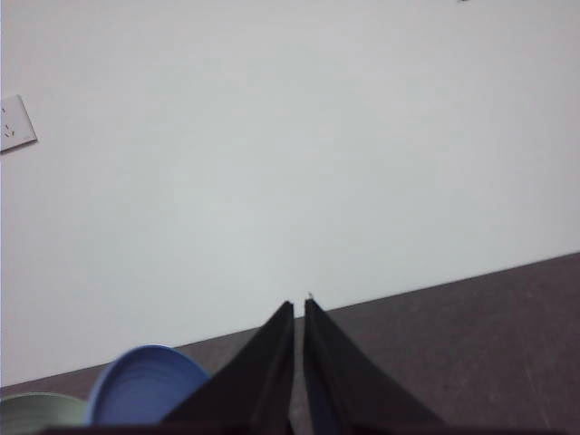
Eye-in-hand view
- distance from camera to the point at column 430, row 124: 28 inches
- distance between the point at column 430, row 124 and the point at column 497, row 194: 7 inches
- the point at column 357, row 139 distance from lens: 29 inches
- camera-to-point at column 497, row 194 distance: 29 inches
- depth reading for the point at column 467, row 149: 28 inches
